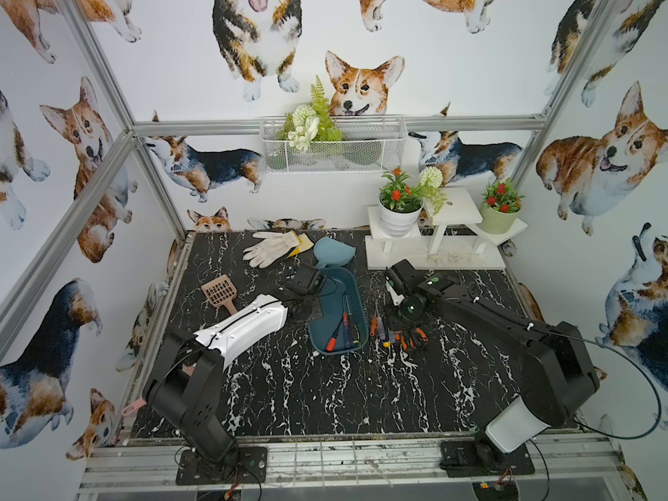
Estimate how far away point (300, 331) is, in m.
0.973
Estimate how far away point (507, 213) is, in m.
0.934
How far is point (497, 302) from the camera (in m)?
1.038
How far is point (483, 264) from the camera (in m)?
1.119
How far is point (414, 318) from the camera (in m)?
0.734
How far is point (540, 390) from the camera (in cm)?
46.4
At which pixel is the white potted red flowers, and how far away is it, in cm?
(400, 203), 89.1 cm
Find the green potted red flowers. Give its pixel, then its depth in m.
(502, 202), 0.934 m
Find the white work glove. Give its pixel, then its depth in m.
(272, 246), 1.166 m
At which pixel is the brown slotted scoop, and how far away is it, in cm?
(221, 291), 106.8 cm
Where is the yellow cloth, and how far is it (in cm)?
(304, 243), 119.4 cm
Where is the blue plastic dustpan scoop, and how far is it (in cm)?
(328, 252), 117.0 cm
